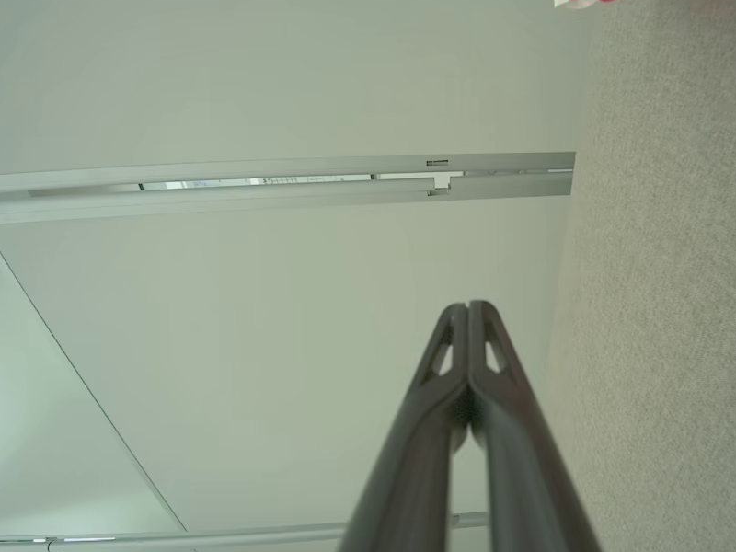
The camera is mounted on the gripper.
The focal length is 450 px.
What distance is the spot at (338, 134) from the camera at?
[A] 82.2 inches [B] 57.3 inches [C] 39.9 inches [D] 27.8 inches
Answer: D
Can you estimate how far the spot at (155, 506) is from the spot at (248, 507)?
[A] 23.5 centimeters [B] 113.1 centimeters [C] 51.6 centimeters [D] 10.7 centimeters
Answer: A
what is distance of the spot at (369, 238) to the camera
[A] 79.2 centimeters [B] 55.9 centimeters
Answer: A
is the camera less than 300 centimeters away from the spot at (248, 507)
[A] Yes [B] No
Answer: A
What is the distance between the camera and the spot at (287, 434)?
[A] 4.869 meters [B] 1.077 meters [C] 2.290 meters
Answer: B
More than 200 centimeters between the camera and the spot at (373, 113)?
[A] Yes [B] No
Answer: B
